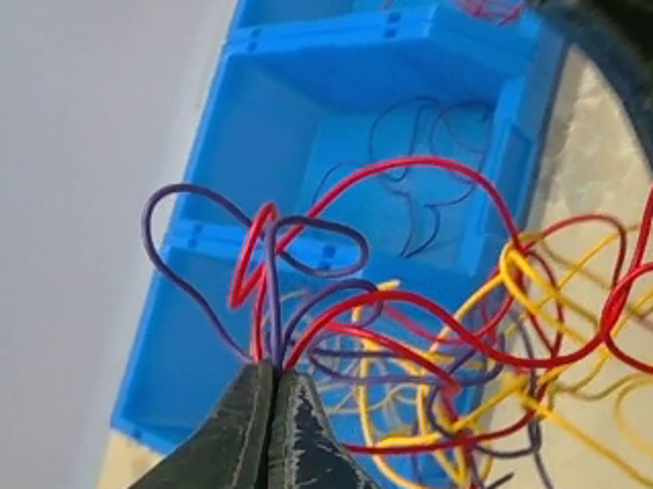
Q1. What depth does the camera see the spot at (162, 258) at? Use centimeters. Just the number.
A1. 59.5

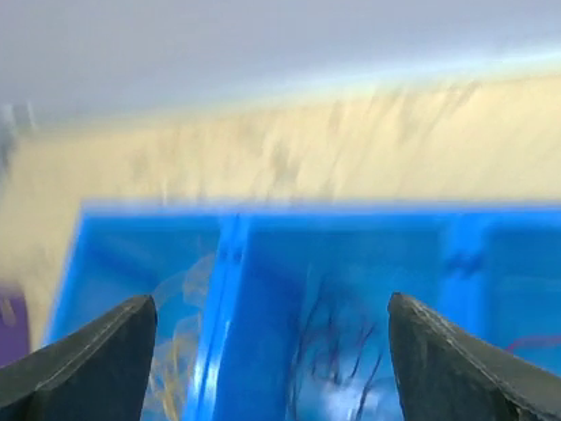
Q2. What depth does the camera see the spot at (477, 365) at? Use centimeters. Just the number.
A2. 9.1

